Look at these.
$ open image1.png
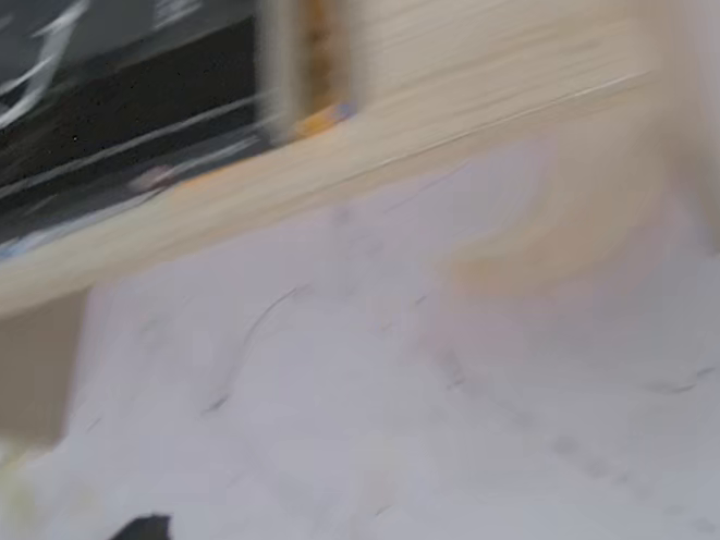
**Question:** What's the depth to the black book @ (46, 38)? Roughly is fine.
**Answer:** ~26 cm.

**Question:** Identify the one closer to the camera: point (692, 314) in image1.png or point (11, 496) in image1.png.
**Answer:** Point (692, 314) in image1.png.

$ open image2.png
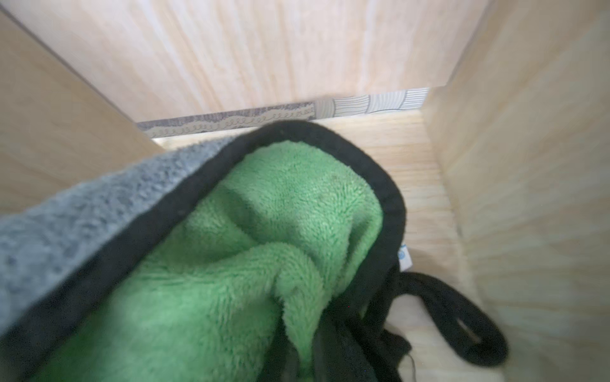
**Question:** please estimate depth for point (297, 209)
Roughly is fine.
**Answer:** ~8 cm.

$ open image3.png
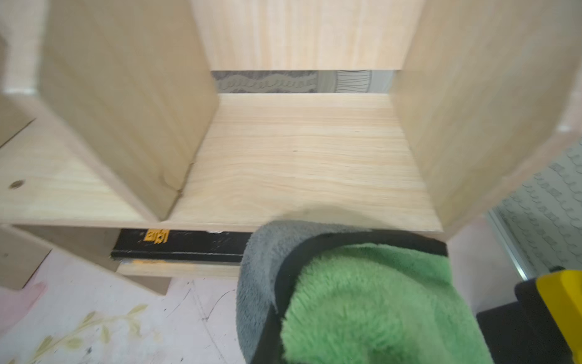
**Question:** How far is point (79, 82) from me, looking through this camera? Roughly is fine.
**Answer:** ~9 cm.

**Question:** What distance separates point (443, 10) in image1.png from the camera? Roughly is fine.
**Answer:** ~22 cm.

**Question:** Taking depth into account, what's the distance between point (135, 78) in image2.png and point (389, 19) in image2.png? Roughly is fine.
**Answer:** ~13 cm.

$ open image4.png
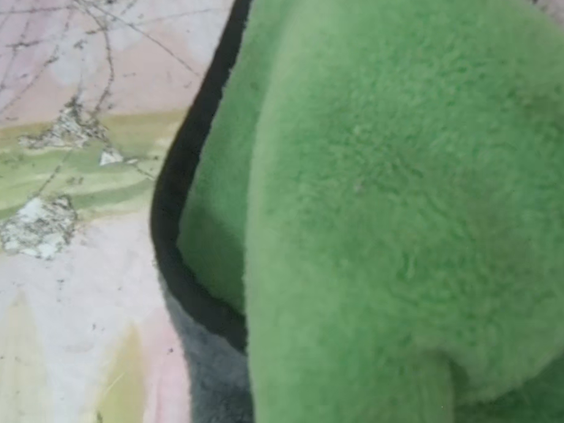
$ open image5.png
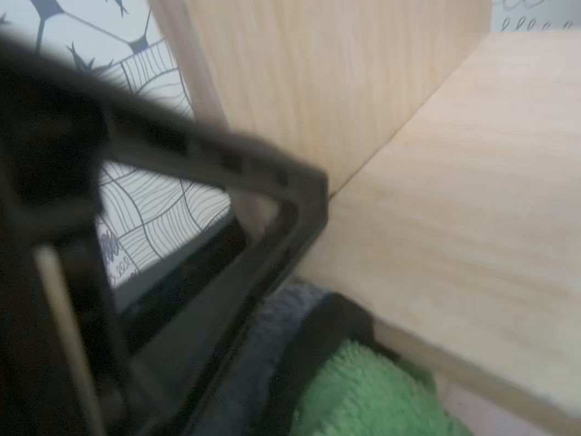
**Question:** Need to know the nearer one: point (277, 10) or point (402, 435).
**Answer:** Point (402, 435).

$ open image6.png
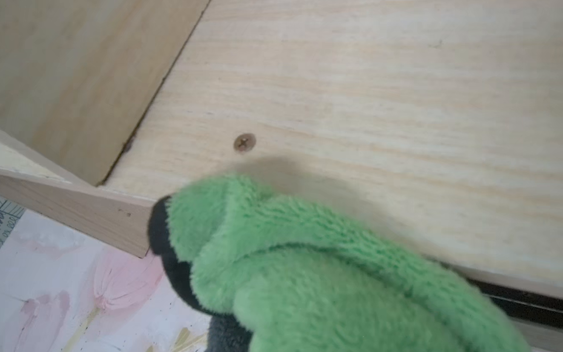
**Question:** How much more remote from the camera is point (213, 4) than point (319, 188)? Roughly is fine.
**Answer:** ~7 cm.

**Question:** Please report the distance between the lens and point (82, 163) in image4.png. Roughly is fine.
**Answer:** ~14 cm.

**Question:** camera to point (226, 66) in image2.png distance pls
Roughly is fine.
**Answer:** ~11 cm.

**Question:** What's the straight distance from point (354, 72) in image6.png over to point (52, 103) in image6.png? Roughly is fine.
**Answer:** ~11 cm.

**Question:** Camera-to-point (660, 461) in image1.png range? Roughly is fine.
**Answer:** ~26 cm.

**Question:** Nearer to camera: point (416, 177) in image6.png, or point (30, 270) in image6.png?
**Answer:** Point (416, 177) in image6.png.

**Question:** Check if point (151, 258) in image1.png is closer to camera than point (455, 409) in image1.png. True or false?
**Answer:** True.

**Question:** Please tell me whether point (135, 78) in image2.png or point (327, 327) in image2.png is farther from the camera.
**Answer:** Point (135, 78) in image2.png.

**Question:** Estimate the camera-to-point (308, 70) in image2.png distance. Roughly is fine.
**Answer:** ~11 cm.

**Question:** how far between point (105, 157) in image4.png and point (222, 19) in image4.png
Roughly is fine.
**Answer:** ~5 cm.

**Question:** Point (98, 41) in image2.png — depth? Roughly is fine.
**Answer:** ~9 cm.

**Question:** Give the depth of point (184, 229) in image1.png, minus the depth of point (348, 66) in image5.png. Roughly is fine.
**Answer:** 11 cm.

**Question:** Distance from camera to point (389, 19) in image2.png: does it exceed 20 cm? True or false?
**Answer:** False.

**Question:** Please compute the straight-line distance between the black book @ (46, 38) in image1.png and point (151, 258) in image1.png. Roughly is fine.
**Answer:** ~8 cm.

